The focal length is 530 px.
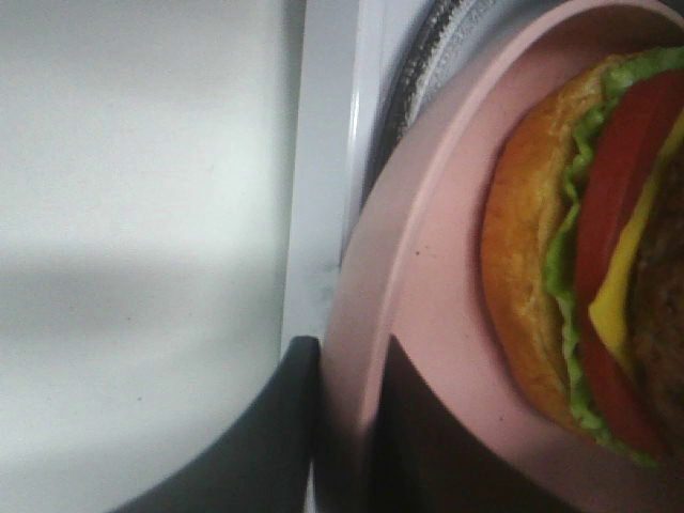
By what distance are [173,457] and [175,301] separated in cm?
4.5

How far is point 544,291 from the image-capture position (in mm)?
131

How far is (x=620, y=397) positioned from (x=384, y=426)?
0.205 ft

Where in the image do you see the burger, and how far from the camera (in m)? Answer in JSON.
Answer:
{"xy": [597, 258], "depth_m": 0.122}

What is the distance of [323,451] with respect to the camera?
96mm

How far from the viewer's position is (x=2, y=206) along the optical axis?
129mm

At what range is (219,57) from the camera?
0.154 meters

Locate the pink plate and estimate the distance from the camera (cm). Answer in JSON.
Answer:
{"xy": [429, 268], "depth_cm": 13.3}

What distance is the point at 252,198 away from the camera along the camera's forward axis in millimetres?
162

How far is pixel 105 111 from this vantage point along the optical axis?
140 millimetres

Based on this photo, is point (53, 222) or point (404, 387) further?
point (53, 222)

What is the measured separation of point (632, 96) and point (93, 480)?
168 millimetres

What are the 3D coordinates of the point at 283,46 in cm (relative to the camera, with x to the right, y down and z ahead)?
(-1.8, -5.8, 16.5)

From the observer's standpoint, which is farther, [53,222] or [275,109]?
[275,109]

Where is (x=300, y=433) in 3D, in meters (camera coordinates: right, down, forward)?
(-0.006, 0.029, 0.079)

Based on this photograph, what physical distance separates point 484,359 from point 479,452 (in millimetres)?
75

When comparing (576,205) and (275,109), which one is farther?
(275,109)

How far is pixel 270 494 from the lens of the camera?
61mm

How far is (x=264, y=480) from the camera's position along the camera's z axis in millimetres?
64
